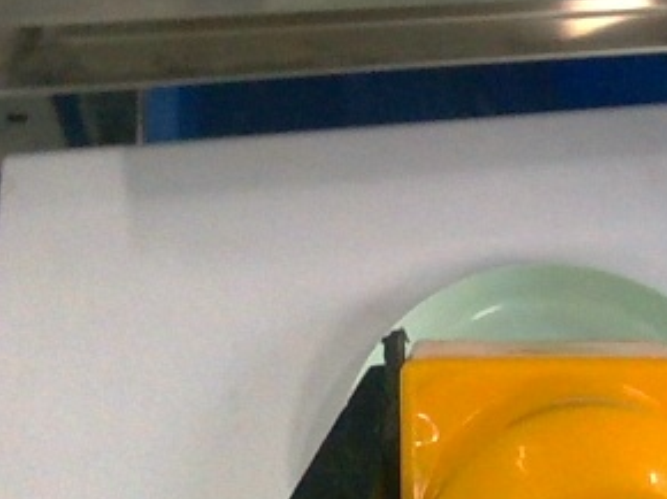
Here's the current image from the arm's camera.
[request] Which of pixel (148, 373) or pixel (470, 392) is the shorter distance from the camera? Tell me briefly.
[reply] Pixel (470, 392) is nearer the lens.
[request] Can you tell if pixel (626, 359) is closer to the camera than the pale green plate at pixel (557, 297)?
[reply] Yes.
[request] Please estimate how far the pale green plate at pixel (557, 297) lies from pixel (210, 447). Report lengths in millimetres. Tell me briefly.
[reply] Roughly 160 mm in a straight line.
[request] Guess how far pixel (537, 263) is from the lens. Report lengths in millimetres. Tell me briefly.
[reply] Pixel (537, 263) sits about 414 mm away.
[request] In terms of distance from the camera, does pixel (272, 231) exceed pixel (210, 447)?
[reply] Yes.
